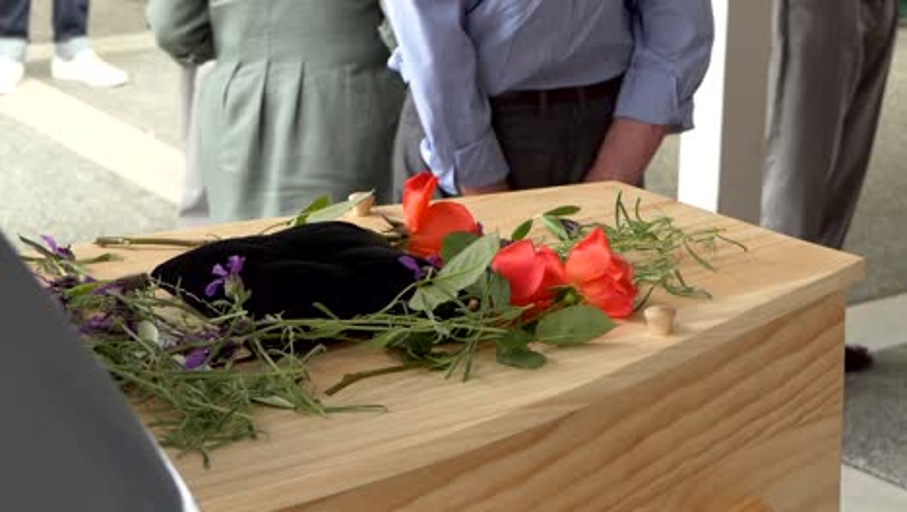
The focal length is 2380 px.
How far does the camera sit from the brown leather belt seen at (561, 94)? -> Its depth is about 411.2 centimeters.
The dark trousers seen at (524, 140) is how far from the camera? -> About 412.9 centimeters from the camera.
